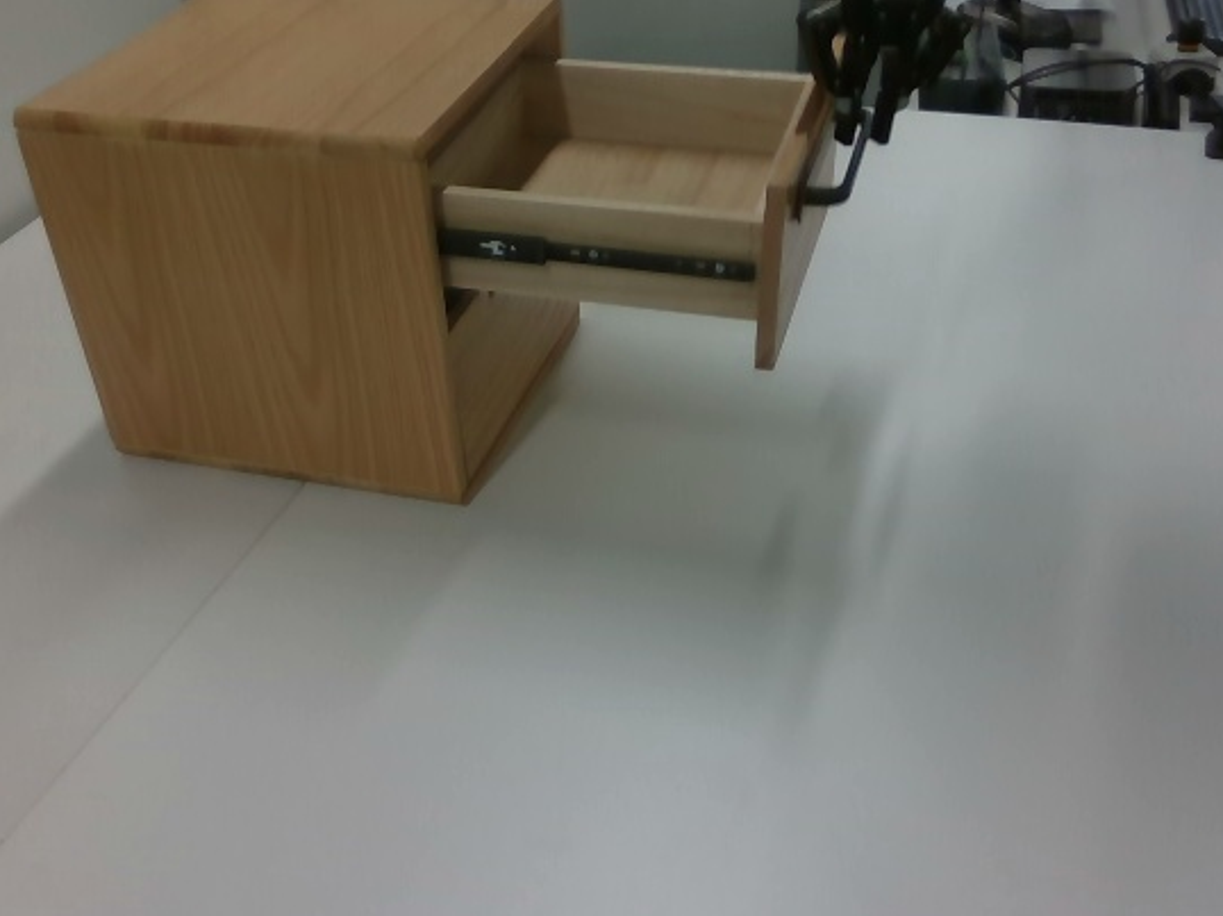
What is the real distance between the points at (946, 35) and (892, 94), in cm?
5.7
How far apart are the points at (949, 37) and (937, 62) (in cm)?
1.9
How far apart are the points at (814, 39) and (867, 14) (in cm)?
4.2
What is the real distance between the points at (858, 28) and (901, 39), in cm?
3.7
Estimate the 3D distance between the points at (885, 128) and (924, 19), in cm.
8.4
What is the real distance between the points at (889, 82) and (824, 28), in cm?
8.3
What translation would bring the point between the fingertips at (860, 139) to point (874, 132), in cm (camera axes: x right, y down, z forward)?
1.1, -0.6, 0.3
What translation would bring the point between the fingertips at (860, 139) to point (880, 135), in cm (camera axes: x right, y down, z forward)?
1.4, -0.2, -0.7
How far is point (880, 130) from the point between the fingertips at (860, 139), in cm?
1.7
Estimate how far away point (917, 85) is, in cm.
106.1
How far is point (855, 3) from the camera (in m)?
1.01
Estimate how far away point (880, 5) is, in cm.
101.9
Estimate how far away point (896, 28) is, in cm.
103.2
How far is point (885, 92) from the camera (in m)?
1.07
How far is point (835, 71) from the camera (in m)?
1.04
